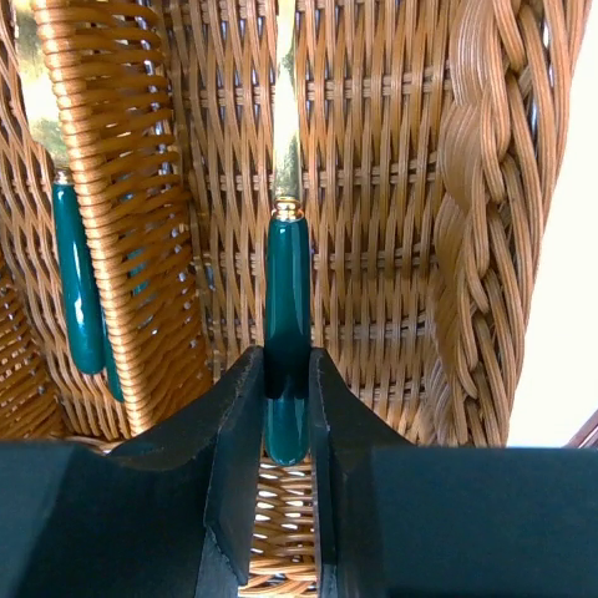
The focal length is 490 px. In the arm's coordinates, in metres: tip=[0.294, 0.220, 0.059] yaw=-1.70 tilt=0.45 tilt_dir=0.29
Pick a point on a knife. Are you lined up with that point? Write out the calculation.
Knife: at (285, 267)
Going straight down, the gripper lands at: (287, 358)
Error right in the picture ≈ 0.003 m
Error up in the picture ≈ 0.035 m
Picture right, in the arm's axes = (cos(yaw), sin(yaw)) = (cos(-1.70), sin(-1.70)) = (-0.129, -0.992)
Picture up, in the arm's axes = (-sin(yaw), cos(yaw)) = (0.992, -0.129)
Move = error right · picture right + error up · picture up = 0.003 · (-0.129, -0.992) + 0.035 · (0.992, -0.129) = (0.034, -0.007) m
Target = tip + move = (0.294, 0.220) + (0.034, -0.007) = (0.328, 0.213) m
Distance to move = √(0.034² + (-0.007)²) = 0.035 m
Lined up (within 0.02 m)? 0.035 ≥ 0.02, so no
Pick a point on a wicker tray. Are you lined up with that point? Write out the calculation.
Wicker tray: at (495, 249)
Going straight down, the gripper lands at: (287, 358)
Error right in the picture ≈ 0.052 m
Error up in the picture ≈ 0.045 m
Picture right, in the arm's axes = (cos(yaw), sin(yaw)) = (cos(-1.70), sin(-1.70)) = (-0.129, -0.992)
Picture up, in the arm's axes = (-sin(yaw), cos(yaw)) = (0.992, -0.129)
Move = error right · picture right + error up · picture up = 0.052 · (-0.129, -0.992) + 0.045 · (0.992, -0.129) = (0.038, -0.057) m
Target = tip + move = (0.294, 0.220) + (0.038, -0.057) = (0.332, 0.163) m
Distance to move = √(0.038² + (-0.057)²) = 0.069 m
Lined up (within 0.02 m)? 0.069 ≥ 0.02, so no
